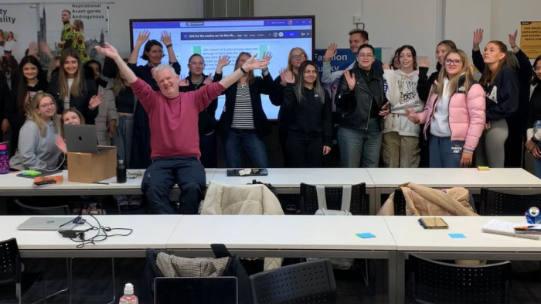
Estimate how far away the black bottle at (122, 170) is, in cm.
475.0
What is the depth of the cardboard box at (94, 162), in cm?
479.7
